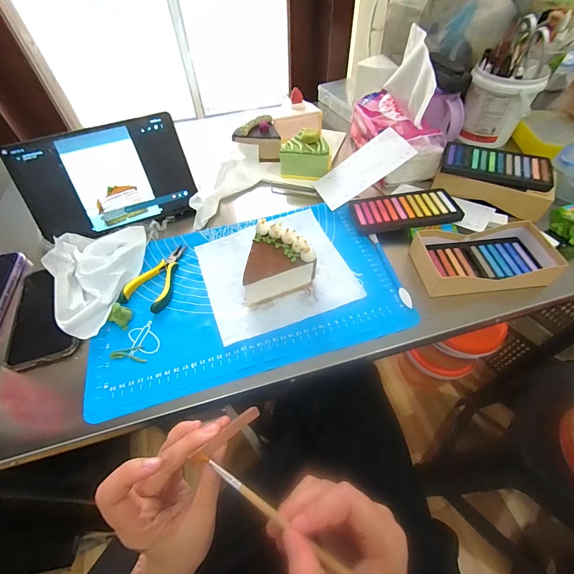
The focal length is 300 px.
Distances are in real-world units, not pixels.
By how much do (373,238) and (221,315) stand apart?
0.841 feet

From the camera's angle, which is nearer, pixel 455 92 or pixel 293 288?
pixel 293 288

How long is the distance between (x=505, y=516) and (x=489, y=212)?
2.969 ft

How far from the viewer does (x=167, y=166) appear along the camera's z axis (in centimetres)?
49.3

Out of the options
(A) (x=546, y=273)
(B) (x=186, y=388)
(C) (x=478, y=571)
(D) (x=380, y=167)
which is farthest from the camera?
(C) (x=478, y=571)

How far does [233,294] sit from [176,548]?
268 mm

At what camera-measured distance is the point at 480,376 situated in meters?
1.088

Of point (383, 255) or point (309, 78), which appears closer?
point (383, 255)

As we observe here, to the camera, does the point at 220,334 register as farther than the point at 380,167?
No

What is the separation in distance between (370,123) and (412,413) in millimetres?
905

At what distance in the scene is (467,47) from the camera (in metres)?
0.579

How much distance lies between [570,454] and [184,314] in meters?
0.690

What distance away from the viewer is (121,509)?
0.182m

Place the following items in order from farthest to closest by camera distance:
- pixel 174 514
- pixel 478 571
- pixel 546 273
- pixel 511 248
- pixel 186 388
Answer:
pixel 478 571
pixel 511 248
pixel 546 273
pixel 186 388
pixel 174 514

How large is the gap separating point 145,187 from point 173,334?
0.259 metres

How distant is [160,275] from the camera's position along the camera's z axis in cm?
43.5

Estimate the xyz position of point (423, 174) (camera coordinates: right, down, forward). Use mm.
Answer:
(244, -201, 542)

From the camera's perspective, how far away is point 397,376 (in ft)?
3.500

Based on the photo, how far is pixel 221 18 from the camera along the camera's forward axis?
1521mm

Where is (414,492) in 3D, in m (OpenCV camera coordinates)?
(0.177, 0.285, 0.421)

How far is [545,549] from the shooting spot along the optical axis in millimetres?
831

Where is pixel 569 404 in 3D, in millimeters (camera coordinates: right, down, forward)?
(513, 213, 550)

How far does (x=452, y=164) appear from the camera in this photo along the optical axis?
48.4 cm
